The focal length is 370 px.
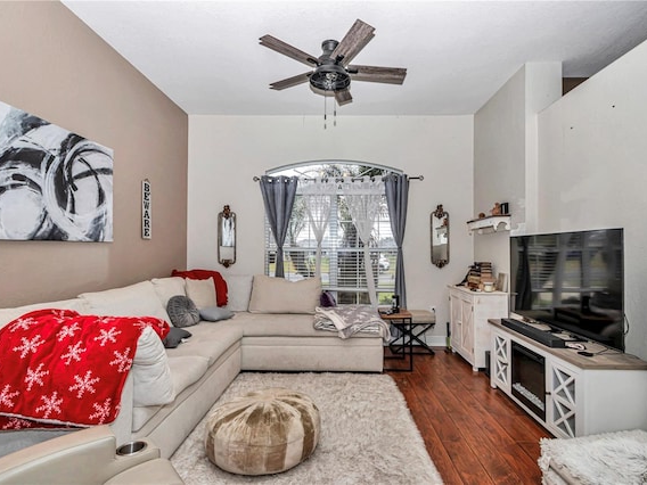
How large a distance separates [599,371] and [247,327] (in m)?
2.94

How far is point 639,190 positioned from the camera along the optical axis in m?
2.33

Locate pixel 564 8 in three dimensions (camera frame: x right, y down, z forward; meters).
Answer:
(1.77, -1.72, 2.64)

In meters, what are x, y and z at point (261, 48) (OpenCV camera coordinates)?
(-0.54, -1.70, 3.24)

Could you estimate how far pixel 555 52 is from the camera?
10.7 ft

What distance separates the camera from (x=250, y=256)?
505 cm

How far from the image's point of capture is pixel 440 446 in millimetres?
2341

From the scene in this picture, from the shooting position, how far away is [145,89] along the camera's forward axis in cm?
389

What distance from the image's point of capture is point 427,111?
187 inches

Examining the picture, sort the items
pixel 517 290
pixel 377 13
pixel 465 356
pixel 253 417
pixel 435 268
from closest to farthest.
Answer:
pixel 253 417 < pixel 377 13 < pixel 517 290 < pixel 465 356 < pixel 435 268

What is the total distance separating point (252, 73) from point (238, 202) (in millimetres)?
1797

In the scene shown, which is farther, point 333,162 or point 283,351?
point 333,162

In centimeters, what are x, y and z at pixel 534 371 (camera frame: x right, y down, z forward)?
(157, 96, 269)

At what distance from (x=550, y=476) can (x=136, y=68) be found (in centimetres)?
456

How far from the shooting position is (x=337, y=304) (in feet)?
16.3

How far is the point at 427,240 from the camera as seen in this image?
493 centimetres

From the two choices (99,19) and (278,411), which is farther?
(99,19)

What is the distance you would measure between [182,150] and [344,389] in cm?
361

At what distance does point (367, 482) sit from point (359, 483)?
0.15ft

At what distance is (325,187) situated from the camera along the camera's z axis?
500 centimetres

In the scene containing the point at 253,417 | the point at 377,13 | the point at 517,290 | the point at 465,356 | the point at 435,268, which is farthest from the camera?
the point at 435,268

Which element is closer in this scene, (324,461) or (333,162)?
(324,461)

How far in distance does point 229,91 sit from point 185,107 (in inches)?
35.8
